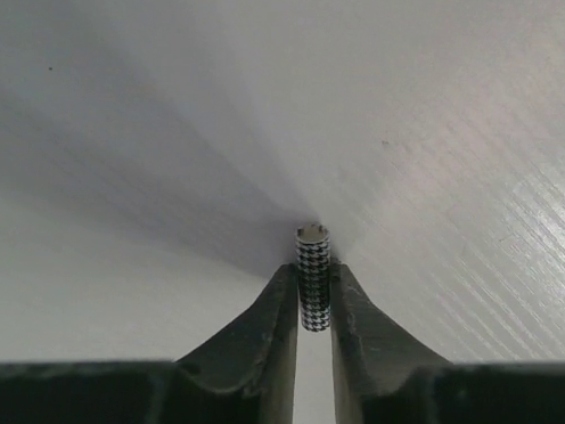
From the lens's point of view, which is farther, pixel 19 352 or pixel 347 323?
pixel 19 352

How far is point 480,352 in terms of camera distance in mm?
168

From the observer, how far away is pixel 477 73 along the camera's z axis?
0.11 m

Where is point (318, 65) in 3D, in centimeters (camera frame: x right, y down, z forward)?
(0.9, -3.4, 11.5)

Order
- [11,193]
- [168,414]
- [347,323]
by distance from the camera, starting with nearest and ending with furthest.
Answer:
[168,414], [347,323], [11,193]

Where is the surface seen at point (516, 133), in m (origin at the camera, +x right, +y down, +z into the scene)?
(0.061, -0.020, 0.122)

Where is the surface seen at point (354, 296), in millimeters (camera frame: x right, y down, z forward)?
(17, 19, 111)

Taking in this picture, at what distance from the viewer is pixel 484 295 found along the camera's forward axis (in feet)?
0.50

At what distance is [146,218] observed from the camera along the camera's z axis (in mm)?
142

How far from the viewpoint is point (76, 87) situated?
0.12m

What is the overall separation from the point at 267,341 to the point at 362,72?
0.219ft

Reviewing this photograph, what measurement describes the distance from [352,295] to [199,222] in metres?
0.05

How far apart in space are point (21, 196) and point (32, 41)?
45 millimetres

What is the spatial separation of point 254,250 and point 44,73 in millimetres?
70

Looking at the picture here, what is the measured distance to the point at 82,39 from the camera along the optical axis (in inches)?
4.53

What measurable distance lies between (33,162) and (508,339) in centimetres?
15.7

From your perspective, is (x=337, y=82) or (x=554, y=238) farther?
(x=554, y=238)

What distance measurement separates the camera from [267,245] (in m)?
0.15

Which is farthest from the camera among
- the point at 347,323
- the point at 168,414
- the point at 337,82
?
the point at 337,82

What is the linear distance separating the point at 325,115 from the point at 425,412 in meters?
0.10

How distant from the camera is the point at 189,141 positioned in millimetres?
128

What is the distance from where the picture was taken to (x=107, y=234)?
14.6 centimetres

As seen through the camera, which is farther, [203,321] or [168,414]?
[203,321]
